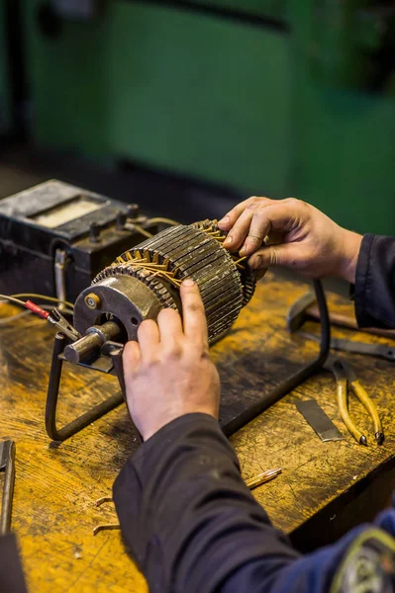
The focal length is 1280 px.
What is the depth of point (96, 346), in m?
1.38
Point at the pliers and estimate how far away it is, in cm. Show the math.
Position in the image: (363, 397)
Edges: (336, 359), (377, 444)
Span in the image = sqrt((377 - 336)^2 + (444 - 359)^2) = 94 px
Real span ≈ 11.5 cm
Depth = focal length * real span / span in the image = 1280 * 11.5 / 94 = 156.6 cm
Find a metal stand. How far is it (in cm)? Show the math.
Position in the image: (119, 373)
Edges: (48, 400), (327, 357)
Span in the image = sqrt((327 - 48)^2 + (400 - 357)^2) = 282 px
Real span ≈ 33.0 cm
Depth = focal length * real span / span in the image = 1280 * 33.0 / 282 = 149.8 cm
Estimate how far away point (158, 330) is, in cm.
133.4
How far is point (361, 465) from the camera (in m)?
1.44
